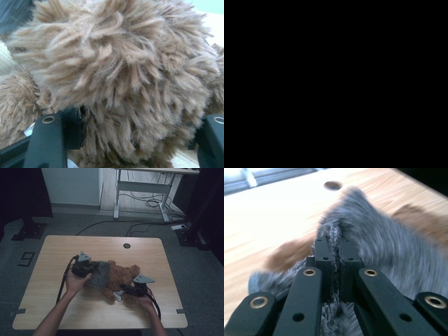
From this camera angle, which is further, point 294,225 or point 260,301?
point 294,225

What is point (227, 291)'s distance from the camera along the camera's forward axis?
0.211m

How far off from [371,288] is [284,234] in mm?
259

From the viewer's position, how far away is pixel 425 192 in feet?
1.496

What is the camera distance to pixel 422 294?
6.7cm

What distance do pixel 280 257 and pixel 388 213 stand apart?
269mm

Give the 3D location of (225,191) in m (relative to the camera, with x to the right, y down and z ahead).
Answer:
(-1.010, -0.556, 1.296)

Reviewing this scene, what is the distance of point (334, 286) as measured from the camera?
0.096m

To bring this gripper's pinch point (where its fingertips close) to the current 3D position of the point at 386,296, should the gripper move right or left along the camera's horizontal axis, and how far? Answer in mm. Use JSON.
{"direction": "right", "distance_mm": 25}

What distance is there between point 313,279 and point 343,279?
0.075 ft

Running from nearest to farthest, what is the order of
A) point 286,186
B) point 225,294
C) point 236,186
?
point 225,294, point 286,186, point 236,186

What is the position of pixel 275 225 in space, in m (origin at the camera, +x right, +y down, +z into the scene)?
(-0.125, -0.056, 0.304)

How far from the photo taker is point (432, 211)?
403 mm

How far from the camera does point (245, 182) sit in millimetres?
1411

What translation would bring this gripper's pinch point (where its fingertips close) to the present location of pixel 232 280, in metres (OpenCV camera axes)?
(-0.157, 0.050, 0.114)

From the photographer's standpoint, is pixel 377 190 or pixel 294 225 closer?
pixel 294 225

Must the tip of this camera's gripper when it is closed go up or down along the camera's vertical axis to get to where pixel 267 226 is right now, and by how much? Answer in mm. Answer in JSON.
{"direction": "up", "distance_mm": 46}

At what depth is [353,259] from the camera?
0.284 ft

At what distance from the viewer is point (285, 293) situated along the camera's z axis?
0.236ft

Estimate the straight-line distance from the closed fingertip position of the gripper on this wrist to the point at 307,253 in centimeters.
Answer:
17.2

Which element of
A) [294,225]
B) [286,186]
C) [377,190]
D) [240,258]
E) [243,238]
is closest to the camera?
[240,258]

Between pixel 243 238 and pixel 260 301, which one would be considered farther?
pixel 243 238

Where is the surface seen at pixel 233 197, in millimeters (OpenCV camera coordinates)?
(-244, -131, 339)

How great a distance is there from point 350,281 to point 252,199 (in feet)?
1.167

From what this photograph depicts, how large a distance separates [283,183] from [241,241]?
21.2 centimetres

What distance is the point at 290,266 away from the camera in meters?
0.252

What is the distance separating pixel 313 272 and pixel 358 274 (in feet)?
0.073
